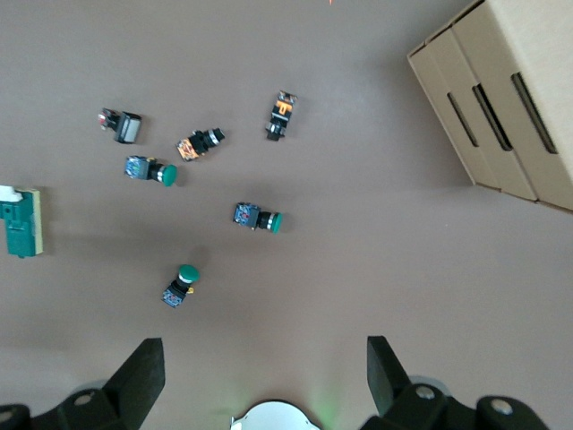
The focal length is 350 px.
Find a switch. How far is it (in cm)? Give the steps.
Position in the image: (20, 225)
Opposite edges: (19, 189), (23, 257)
Size in the image = sqrt((23 - 19)**2 + (257 - 189)**2) = 68 px
Real size ~ 12.6 cm
Distance = focal length * real size / size in the image = 350 * 12.6 / 68 = 64.9 cm
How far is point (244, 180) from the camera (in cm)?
60.3
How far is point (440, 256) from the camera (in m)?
0.619
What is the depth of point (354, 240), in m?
0.620
